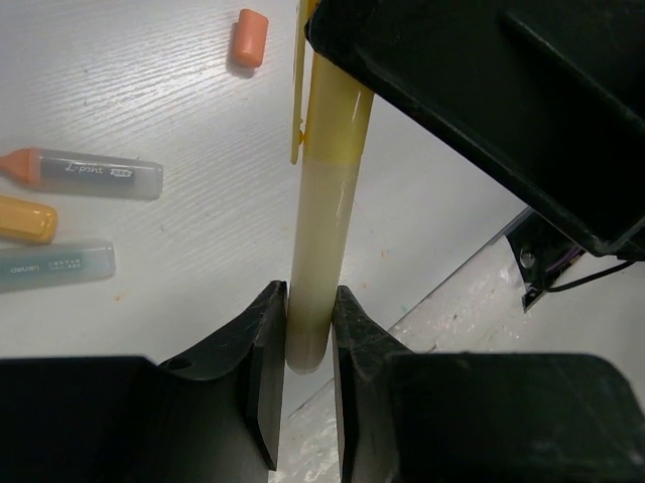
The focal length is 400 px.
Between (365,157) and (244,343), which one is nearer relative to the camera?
(244,343)

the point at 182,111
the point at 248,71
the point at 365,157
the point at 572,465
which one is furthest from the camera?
the point at 365,157

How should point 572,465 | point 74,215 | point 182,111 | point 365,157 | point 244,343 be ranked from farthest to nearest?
point 365,157, point 182,111, point 74,215, point 244,343, point 572,465

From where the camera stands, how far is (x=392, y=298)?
39.6cm

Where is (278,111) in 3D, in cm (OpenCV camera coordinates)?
(-4.0, -11.6, 33.4)

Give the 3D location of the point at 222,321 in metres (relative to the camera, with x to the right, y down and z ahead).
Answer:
(-0.081, 0.058, 0.309)

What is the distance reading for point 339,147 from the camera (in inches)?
3.61

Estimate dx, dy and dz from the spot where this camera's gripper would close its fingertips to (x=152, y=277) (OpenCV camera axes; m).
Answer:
(-0.119, 0.005, 0.134)

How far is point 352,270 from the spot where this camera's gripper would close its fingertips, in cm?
22.4

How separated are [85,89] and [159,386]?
295mm

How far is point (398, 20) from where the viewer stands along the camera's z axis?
0.239 ft

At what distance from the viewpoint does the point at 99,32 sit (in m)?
0.267

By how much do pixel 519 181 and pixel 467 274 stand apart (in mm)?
382

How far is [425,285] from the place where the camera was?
41.9cm

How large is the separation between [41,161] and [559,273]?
1.937 feet

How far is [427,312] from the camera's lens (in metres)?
0.417

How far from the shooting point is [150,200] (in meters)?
0.283

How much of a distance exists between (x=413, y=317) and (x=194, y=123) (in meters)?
0.276

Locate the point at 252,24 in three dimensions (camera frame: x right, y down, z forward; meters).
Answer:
(-0.057, -0.174, 0.305)

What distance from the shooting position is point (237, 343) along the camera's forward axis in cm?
8.7

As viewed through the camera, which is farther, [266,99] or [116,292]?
[266,99]

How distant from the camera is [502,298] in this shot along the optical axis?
480mm

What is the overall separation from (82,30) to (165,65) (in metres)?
0.054

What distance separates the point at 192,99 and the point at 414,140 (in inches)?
8.83

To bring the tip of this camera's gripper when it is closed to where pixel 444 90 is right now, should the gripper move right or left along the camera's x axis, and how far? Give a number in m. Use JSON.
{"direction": "right", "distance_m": 0.030}

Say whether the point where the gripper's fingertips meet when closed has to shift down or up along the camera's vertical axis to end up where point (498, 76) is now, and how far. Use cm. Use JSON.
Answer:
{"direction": "up", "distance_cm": 5.0}

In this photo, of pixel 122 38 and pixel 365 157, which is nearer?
pixel 122 38
